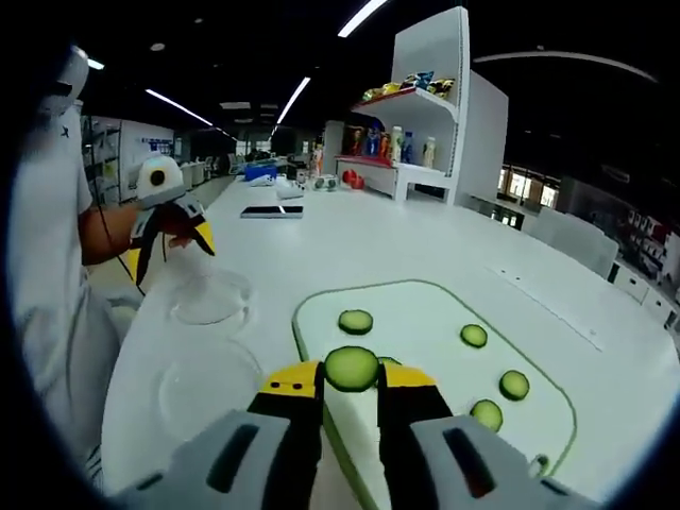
What depth would a depth sensor at the camera report for the green cucumber slice at (352, 368)? (Unit: centimetres) -> 10.8
What depth would a depth sensor at the camera report for pixel (203, 296)? (Unit: centimetres) -> 22.1
What depth would a depth sensor at the camera report for pixel (258, 357)? (Unit: centimetres) -> 16.3
What depth would a depth sensor at the camera report for the white shelf at (409, 116)? (Unit: centimetres) -> 109.2
What depth would a depth sensor at the camera report for pixel (259, 173)? (Unit: centimetres) -> 115.1
What depth would a depth sensor at the camera report for pixel (373, 306)? (Unit: centimetres) -> 23.9
Which is farther out, pixel (286, 177) or pixel (327, 132)? -> pixel (327, 132)
